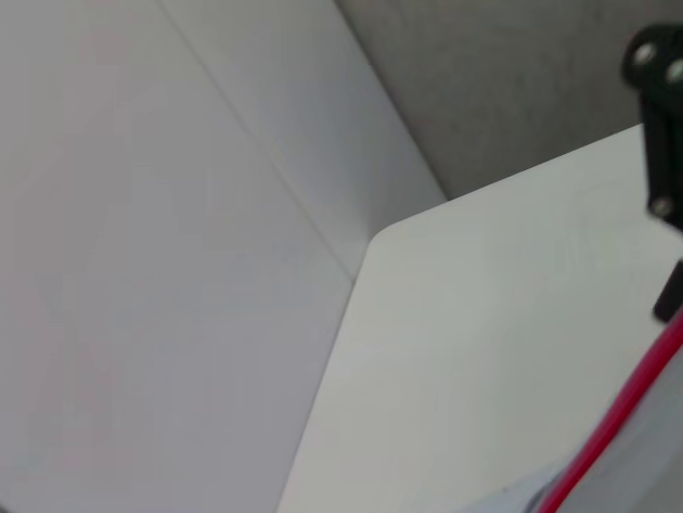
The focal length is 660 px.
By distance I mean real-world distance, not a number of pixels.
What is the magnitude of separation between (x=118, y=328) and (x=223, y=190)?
182 millimetres

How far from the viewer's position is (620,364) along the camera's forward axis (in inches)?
16.19

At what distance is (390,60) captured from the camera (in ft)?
3.219

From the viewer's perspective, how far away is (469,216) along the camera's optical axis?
0.680 m

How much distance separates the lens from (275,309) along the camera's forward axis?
570 millimetres

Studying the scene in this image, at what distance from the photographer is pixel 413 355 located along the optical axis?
21.34 inches

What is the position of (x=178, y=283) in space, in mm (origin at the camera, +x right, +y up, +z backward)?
(-118, -20, -475)

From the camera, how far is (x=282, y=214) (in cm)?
63.1

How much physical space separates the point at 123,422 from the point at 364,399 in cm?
20.3

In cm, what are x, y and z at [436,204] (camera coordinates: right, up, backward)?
(15.0, 8.2, -104.5)

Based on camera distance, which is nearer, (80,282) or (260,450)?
(80,282)

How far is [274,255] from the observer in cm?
59.6

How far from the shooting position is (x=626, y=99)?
96.8cm

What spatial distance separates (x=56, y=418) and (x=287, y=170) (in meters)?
0.368

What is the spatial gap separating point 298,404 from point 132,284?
0.186 m

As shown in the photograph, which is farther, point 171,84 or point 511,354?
point 171,84

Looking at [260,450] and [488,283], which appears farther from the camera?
[488,283]
